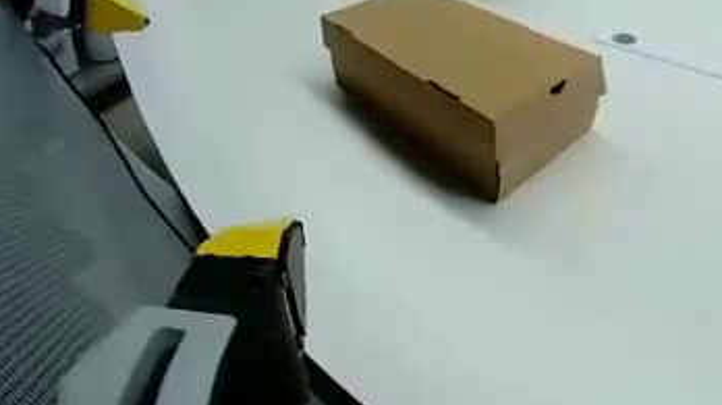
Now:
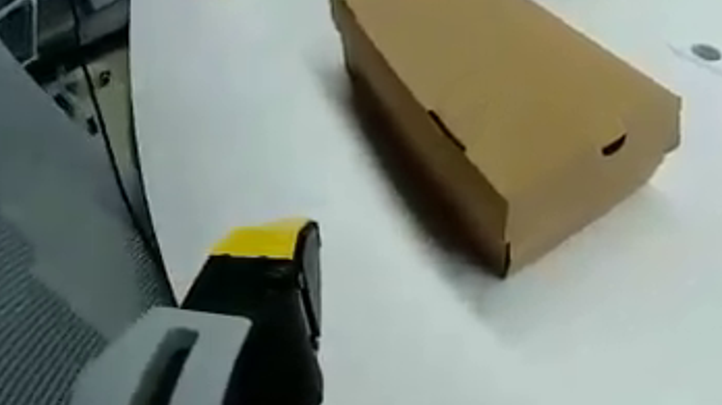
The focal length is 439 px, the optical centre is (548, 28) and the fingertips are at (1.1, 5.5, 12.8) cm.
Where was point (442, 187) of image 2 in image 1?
[438, 142]
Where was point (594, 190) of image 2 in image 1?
[552, 129]
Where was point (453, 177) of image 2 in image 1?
[447, 129]
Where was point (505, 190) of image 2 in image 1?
[491, 114]
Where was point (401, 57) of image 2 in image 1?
[395, 52]
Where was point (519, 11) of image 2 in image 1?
[476, 15]
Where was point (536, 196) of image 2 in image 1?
[514, 122]
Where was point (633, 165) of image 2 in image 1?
[576, 108]
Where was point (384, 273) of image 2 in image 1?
[399, 211]
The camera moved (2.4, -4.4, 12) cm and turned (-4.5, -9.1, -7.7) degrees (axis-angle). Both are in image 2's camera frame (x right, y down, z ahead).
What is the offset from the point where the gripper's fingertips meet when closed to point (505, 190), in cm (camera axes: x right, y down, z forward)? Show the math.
Match in image 1: (491, 114)
Lens distortion: small
With the camera's turn undone = (491, 114) rotated by (4.5, 9.1, 7.7) degrees = (553, 74)
Shift in y = 74 - 190 = -116 px
Pixels from centre = 74 - 28 = 46 px
Depth = (focal length * move down - pixels from centre * move ahead) / shift = (439 * (-4.4) - 46 * 12) / (-116) = (-1931.6 - 552) / (-116) = -2483.6 / (-116) = 21.4 cm
Right of the camera: about -2.2 cm
Down from the camera: about 8.3 cm
From the fingertips = (right, down, depth) - fingertips = (-2.2, 8.3, 21.4) - (1.1, 5.5, 12.8) = (-3.3, 2.8, 8.6) cm
Between the fingers? no
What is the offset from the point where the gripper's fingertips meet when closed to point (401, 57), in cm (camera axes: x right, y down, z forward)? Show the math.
Match in image 1: (395, 52)
Lens distortion: small
With the camera's turn undone = (395, 52) rotated by (4.5, 9.1, 7.7) degrees = (470, 2)
Shift in x = 470 - 401 = 69 px
Pixels from centre = 470 - 548 = -78 px
Depth = (focal length * move right - pixels from centre * move ahead) / shift = (439 * 2.4 - (-78) * 12) / 69 = (1053.6 - (-936)) / 69 = 1989.6 / 69 = 28.8 cm
Right of the camera: about -10.1 cm
Down from the camera: about 2.0 cm
From the fingertips = (right, down, depth) - fingertips = (-10.1, 2.0, 28.8) - (1.1, 5.5, 12.8) = (-11.2, -3.5, 16.0) cm
Between the fingers? no
